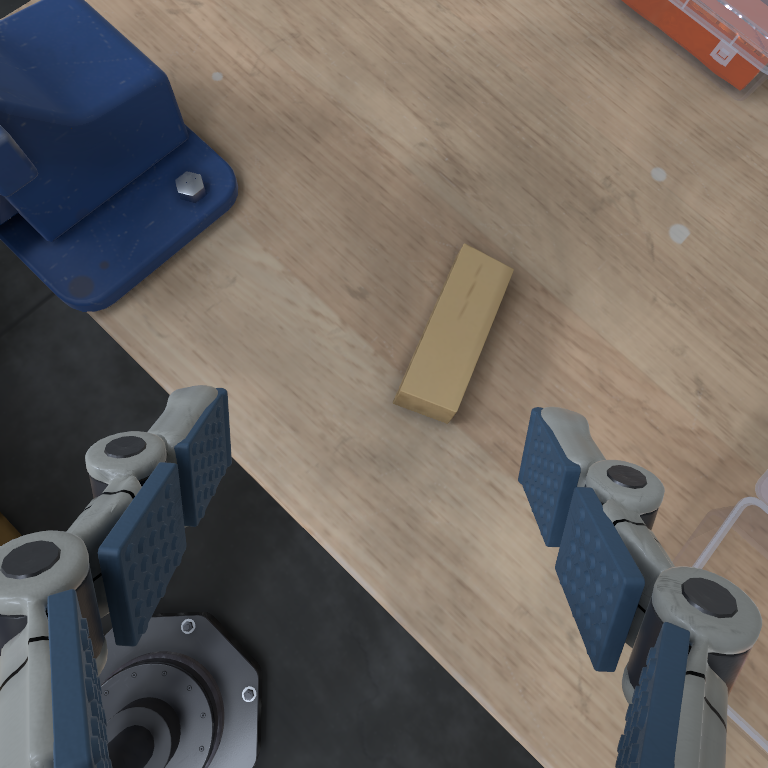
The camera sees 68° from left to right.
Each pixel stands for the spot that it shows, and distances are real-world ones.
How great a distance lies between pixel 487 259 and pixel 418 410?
0.328ft

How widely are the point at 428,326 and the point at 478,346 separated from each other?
31 millimetres

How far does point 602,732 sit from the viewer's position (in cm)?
30.4

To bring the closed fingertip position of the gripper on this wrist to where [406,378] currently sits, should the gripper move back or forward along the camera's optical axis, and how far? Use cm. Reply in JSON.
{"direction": "forward", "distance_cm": 17.9}

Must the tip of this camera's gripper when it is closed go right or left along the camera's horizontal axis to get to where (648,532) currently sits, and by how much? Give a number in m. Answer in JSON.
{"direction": "right", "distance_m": 0.050}

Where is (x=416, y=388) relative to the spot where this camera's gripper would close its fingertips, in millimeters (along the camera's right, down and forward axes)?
(20, -16, 179)

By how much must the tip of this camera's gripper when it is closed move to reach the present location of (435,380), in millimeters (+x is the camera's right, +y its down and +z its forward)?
(31, -20, 181)

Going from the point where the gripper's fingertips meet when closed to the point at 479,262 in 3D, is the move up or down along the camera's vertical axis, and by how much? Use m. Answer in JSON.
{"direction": "up", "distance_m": 0.091}

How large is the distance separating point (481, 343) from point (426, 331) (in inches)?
1.29

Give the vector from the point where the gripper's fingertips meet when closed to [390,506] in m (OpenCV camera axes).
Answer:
(0.005, 0.051, 0.186)

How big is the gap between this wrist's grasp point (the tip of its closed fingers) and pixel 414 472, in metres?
0.196

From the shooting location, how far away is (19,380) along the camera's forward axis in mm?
1190

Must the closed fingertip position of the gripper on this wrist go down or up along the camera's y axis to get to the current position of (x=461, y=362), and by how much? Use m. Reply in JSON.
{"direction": "up", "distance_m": 0.031}

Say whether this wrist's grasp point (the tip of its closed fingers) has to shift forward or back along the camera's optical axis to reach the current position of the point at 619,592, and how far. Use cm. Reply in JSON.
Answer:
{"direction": "back", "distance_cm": 4.6}

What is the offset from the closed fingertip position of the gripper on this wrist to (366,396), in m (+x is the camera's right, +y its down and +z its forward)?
(-0.009, -0.011, 0.202)

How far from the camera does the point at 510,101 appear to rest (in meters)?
0.407

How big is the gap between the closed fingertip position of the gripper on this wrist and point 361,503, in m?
0.192

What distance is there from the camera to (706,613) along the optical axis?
0.085m

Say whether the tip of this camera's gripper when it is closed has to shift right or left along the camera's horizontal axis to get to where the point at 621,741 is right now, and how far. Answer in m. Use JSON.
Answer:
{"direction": "right", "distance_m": 0.038}

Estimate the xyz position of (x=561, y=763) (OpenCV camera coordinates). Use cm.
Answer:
(9.3, 19.8, 29.8)
